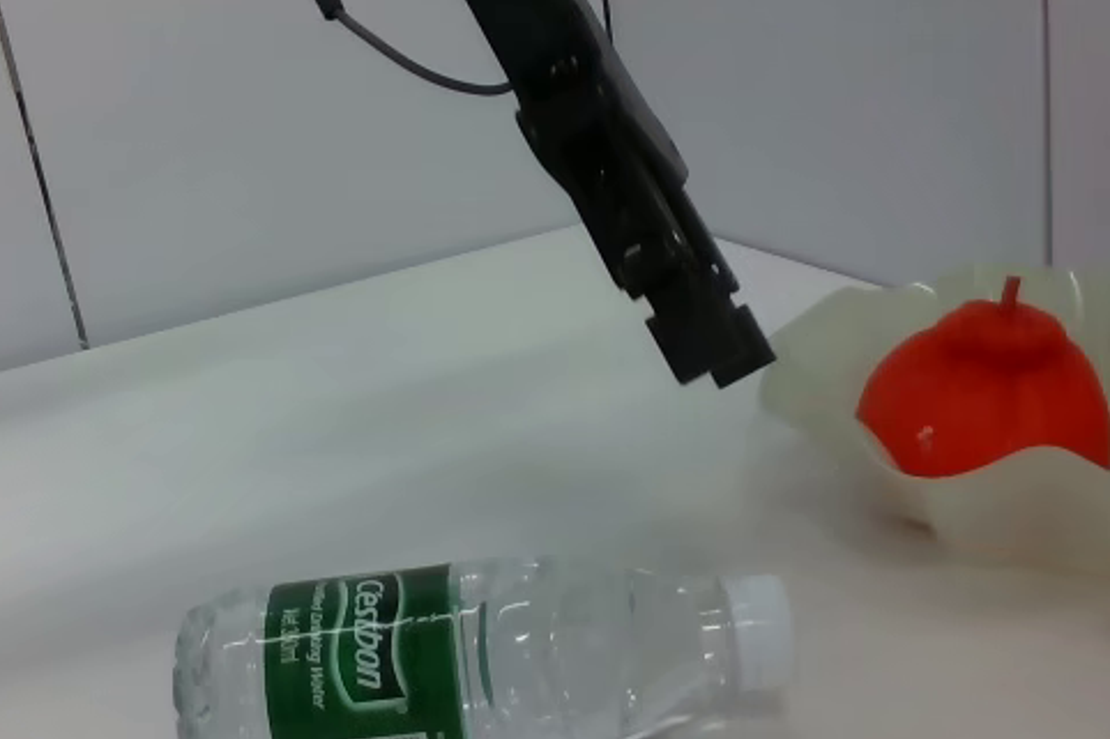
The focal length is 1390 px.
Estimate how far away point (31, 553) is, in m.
0.621
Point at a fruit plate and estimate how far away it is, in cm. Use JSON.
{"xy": [1048, 509], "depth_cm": 44.5}
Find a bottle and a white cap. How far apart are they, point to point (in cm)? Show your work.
Bottle: at (332, 687), depth ≈ 39.2 cm
White cap: at (756, 597), depth ≈ 40.6 cm
Gap across the image ≈ 12.4 cm
Depth gap = 40.6 - 39.2 = 1.4 cm
Straight-line distance = sqrt(gap across the image^2 + depth gap^2) = sqrt(12.4^2 + 1.4^2) = 12.5 cm
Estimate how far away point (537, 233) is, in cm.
102.6
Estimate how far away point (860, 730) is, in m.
0.411
